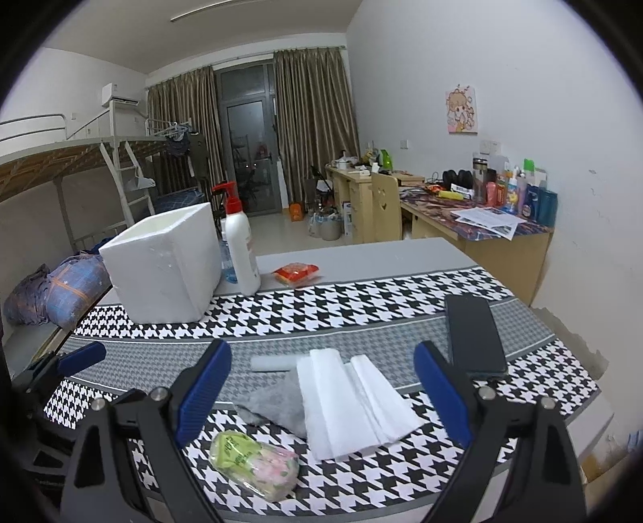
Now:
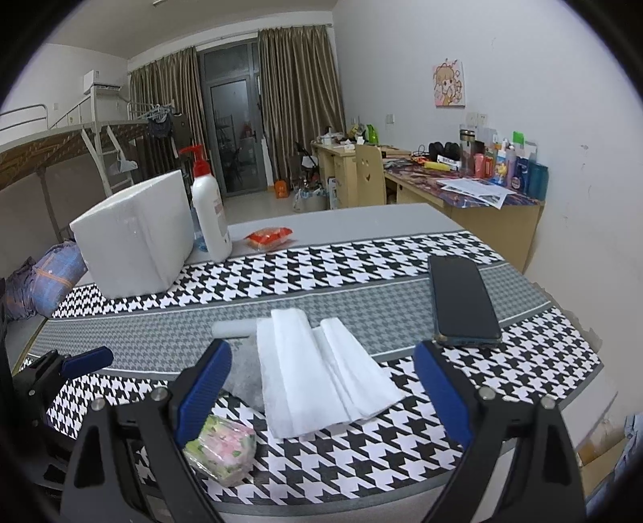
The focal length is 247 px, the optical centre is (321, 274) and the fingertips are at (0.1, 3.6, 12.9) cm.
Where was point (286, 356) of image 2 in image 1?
[324, 389]
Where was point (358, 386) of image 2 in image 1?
[385, 415]
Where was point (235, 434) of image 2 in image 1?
[280, 458]
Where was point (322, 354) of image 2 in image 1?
[354, 388]
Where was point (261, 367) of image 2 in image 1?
[303, 400]
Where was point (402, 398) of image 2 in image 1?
[421, 424]
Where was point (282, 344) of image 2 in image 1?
[320, 379]
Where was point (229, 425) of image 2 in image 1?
[273, 450]
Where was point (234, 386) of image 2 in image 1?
[280, 417]
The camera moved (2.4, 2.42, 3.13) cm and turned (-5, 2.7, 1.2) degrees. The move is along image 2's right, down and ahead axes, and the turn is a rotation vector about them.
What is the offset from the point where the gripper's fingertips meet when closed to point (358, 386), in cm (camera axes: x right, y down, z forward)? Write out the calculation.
Match in image 1: (385, 415)
Lens distortion: too large to triangulate
Estimated depth ≈ 17.9 cm
Right of the camera ≈ 2.9 cm
Down from the camera ≈ 8.9 cm
From the fingertips = (right, down, depth) - fingertips = (2.9, 8.9, 17.9) - (0.1, 3.6, 12.9) = (2.8, 5.3, 5.0) cm
If I closed now, would that point be between the fingertips? no
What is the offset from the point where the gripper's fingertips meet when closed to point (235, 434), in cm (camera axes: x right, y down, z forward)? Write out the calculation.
Match in image 1: (280, 458)
Lens distortion: too large to triangulate
Estimated depth ≈ 14.1 cm
Right of the camera ≈ -6.2 cm
Down from the camera ≈ 11.5 cm
From the fingertips = (right, down, depth) - fingertips = (-6.2, 11.5, 14.1) - (0.1, 3.6, 12.9) = (-6.3, 7.9, 1.2) cm
If I closed now, would that point be between the fingertips? no
